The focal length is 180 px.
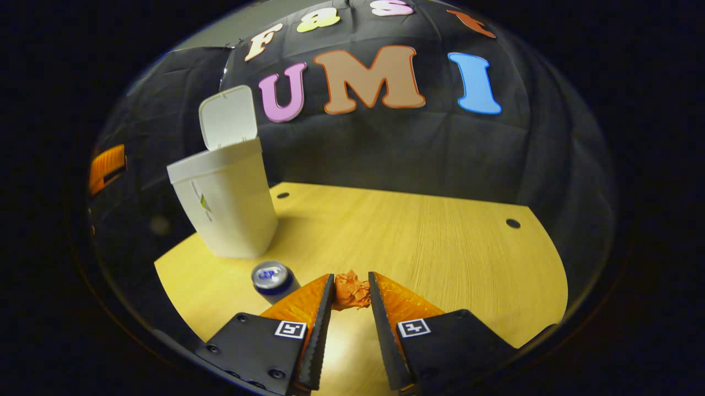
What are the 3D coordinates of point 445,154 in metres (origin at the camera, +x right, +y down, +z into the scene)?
(0.323, -0.227, 0.503)

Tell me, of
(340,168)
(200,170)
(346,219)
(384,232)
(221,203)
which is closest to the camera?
(200,170)

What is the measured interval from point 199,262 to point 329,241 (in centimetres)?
38.6

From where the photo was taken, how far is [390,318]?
3.25 inches

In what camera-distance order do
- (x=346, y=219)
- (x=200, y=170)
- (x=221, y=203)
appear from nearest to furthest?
(x=200, y=170) → (x=221, y=203) → (x=346, y=219)

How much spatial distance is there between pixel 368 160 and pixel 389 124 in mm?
168

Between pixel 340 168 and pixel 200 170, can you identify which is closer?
pixel 200 170

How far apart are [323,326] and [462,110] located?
65.6 cm

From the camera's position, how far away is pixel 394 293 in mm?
111

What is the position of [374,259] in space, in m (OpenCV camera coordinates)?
(0.057, 0.103, 0.359)

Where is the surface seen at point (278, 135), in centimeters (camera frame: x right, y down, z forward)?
(-29.1, -38.8, 66.0)

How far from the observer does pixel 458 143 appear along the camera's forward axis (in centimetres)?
46.0

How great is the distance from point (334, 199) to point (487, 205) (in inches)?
22.13

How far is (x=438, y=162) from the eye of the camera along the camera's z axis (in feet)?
1.735

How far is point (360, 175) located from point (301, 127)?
319mm

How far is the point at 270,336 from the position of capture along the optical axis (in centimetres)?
5.7

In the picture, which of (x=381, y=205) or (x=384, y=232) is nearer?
(x=384, y=232)

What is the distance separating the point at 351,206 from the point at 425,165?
301 millimetres

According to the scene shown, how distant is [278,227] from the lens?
0.492 metres

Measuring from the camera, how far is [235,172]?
10.81 inches

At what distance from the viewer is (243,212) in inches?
12.31

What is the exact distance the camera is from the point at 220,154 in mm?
235
